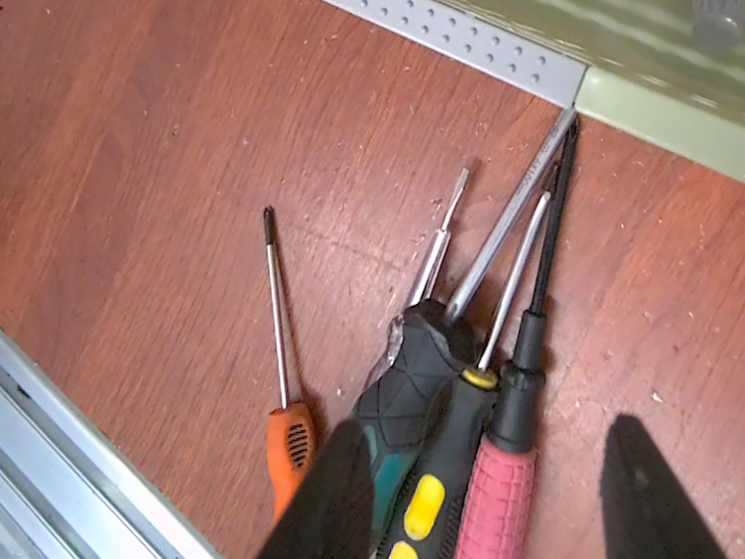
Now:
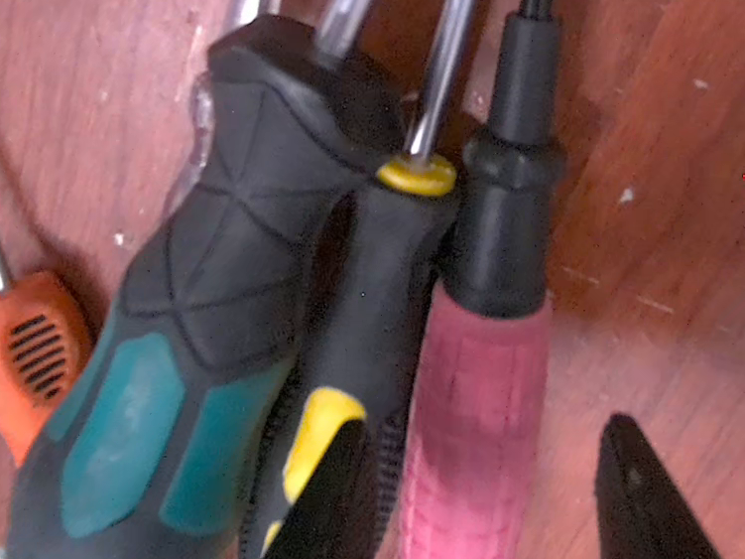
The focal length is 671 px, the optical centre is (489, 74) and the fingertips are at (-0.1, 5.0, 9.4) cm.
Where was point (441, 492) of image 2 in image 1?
[475, 539]
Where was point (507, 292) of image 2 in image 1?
[511, 435]
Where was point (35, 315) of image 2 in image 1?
[299, 423]
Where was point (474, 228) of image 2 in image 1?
[503, 407]
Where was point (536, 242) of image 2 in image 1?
[530, 417]
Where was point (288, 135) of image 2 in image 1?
[431, 351]
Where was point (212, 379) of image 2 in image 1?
[388, 450]
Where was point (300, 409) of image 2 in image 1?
[417, 483]
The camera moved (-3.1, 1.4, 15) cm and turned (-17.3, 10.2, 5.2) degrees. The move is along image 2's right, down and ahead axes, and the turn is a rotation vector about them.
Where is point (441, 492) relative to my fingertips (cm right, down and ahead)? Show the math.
In image 1: (475, 539)
Lens distortion: small, but non-square pixels can throw off triangulation
Depth ≈ 10.2 cm
Right of the camera ≈ -0.7 cm
Down from the camera ≈ 6.0 cm
From the fingertips = (right, down, depth) - fingertips = (-0.7, 6.0, 10.2) - (-0.1, 5.0, 9.4) = (-0.6, 1.0, 0.8) cm
Between the fingers? maybe
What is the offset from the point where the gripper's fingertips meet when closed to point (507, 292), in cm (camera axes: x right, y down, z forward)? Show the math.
In image 1: (511, 435)
Lens distortion: small
With the camera's turn undone = (511, 435) rotated by (17.3, -10.2, -5.2) degrees = (415, 207)
Shift in x = 415 - 507 = -92 px
Pixels from centre = 415 - 489 = -74 px
Depth = (focal length × move right - pixels from centre × move ahead) / shift = (671 × (-3.1) - (-74) × 15) / (-92) = (-2080.1 - (-1110)) / (-92) = -970.1 / (-92) = 10.5 cm
Right of the camera ≈ 0.3 cm
Down from the camera ≈ 3.2 cm
From the fingertips = (right, down, depth) - fingertips = (0.3, 3.2, 10.5) - (-0.1, 5.0, 9.4) = (0.4, -1.8, 1.1) cm
Between the fingers? no
